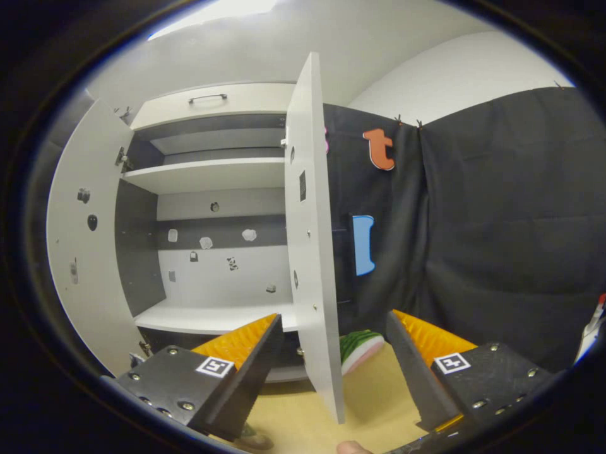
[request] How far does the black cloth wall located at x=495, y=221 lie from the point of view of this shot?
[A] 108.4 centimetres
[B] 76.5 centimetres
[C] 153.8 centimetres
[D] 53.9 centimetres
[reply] [D] 53.9 centimetres
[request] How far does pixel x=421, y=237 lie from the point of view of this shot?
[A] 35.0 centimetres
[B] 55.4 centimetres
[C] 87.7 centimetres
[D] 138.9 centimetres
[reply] [C] 87.7 centimetres
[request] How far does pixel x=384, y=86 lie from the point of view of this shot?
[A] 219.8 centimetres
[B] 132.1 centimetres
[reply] [B] 132.1 centimetres
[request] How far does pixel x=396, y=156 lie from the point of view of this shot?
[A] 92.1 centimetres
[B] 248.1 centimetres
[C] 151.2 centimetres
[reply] [A] 92.1 centimetres
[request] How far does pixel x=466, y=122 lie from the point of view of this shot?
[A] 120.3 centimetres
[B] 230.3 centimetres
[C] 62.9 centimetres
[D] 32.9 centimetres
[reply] [C] 62.9 centimetres
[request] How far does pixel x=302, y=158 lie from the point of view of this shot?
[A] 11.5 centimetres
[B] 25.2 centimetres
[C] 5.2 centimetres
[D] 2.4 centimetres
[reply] [B] 25.2 centimetres
